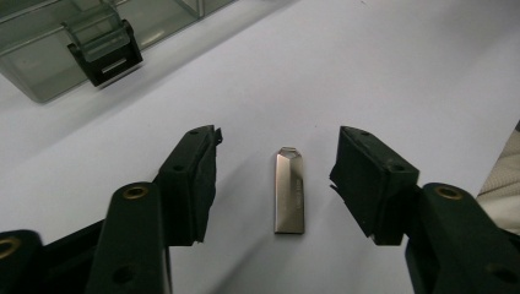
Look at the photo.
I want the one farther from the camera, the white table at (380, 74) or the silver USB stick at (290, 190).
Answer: white table
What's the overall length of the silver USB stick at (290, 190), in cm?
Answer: 3.9
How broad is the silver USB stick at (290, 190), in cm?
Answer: 1.3
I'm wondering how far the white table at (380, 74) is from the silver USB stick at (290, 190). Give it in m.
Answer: 0.096
